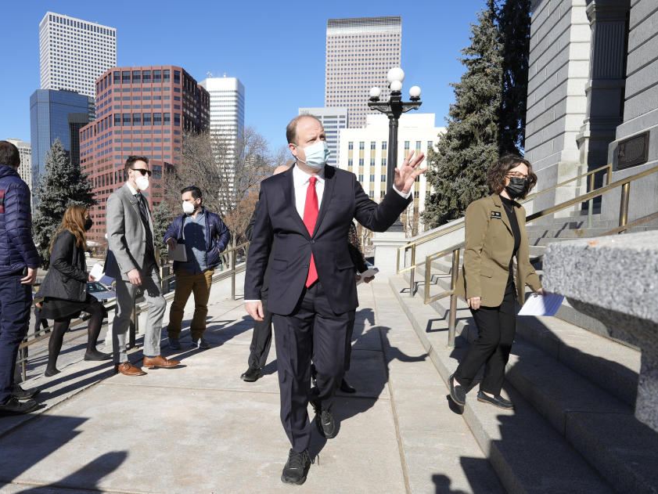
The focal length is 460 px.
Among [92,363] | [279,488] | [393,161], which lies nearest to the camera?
[279,488]

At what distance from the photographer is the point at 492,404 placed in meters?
3.47

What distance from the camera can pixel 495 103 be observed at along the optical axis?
79.2ft

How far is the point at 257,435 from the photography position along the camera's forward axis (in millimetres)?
3229

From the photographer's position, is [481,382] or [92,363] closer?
[481,382]

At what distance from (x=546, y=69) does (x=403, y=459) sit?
43.2ft

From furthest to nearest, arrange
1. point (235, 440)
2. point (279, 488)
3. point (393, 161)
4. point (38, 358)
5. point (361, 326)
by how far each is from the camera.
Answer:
point (393, 161) > point (38, 358) > point (361, 326) > point (235, 440) > point (279, 488)

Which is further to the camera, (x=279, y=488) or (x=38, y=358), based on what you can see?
(x=38, y=358)

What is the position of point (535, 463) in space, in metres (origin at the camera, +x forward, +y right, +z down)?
(2.60, 1.15, 1.21)

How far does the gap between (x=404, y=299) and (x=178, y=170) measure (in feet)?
109

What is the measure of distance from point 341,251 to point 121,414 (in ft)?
7.29

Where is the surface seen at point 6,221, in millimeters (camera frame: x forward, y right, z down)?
(3367, -2435, -189)

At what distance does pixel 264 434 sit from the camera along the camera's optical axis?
3250mm

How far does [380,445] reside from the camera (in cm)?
313

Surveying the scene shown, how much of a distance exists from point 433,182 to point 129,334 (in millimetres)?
22308

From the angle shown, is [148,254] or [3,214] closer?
[3,214]

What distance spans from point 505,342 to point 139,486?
8.41ft

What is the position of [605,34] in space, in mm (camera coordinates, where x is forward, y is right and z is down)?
(10891, 6422, -4941)

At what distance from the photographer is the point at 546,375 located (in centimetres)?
363

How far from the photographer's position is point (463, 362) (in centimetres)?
344

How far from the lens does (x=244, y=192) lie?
37849 millimetres

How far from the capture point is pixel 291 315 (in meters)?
2.74

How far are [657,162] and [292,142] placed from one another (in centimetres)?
719
